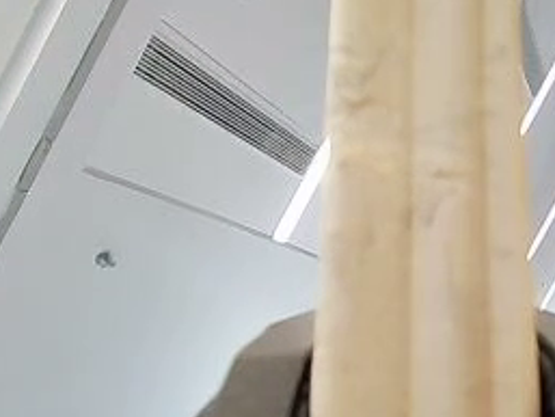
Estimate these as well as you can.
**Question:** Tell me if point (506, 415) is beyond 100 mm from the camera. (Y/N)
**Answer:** N

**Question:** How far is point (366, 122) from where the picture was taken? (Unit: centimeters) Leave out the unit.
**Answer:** 7.8

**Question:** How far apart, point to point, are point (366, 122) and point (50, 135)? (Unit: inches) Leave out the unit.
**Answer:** 80.5

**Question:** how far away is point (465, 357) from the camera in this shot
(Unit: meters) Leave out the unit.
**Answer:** 0.066

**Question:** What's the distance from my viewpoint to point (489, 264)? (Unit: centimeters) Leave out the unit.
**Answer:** 6.9

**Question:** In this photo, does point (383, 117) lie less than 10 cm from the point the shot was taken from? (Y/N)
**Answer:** Y

